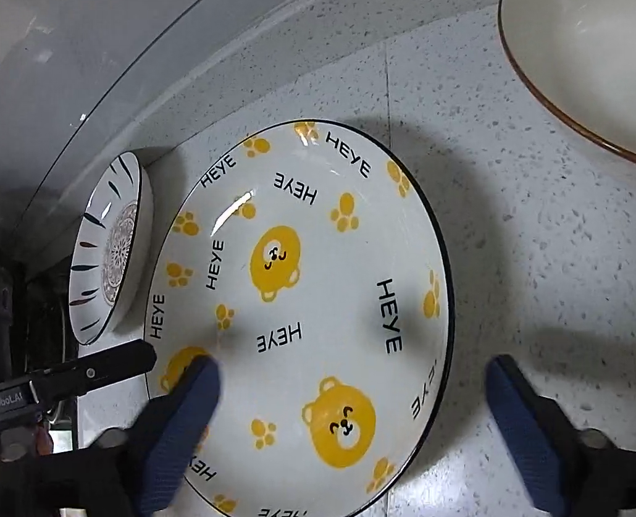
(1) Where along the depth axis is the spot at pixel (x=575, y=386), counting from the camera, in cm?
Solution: Roughly 11.5 cm.
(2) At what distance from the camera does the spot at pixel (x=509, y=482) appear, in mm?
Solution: Roughly 120 mm from the viewpoint.
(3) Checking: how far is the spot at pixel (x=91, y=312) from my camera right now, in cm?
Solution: That's 36.2 cm.
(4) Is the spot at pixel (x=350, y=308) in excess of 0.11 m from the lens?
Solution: Yes
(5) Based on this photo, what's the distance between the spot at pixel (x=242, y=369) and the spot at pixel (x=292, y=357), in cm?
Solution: 3.8 cm
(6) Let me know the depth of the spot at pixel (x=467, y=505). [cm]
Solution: Somewhere near 12.7 cm.
